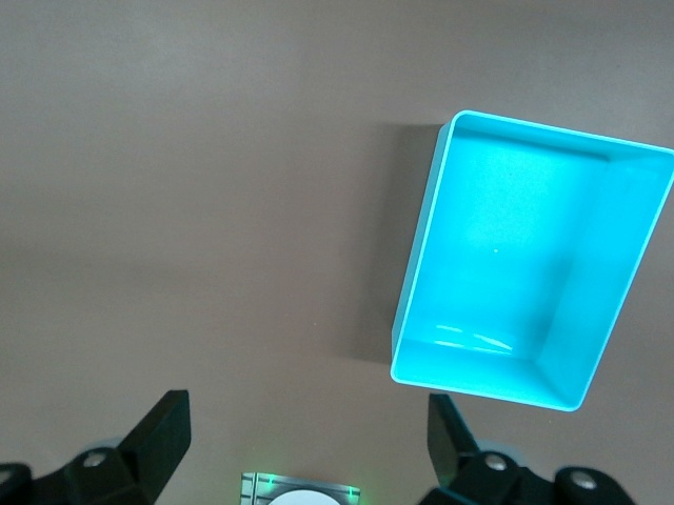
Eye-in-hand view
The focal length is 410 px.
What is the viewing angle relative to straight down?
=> about 16 degrees
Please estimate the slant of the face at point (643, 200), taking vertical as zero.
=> about 2 degrees
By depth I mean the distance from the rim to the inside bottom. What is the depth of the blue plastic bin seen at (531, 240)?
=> about 11.2 centimetres
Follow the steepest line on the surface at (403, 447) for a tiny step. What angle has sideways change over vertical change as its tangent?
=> about 90 degrees
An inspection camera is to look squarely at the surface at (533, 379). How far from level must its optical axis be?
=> about 3 degrees
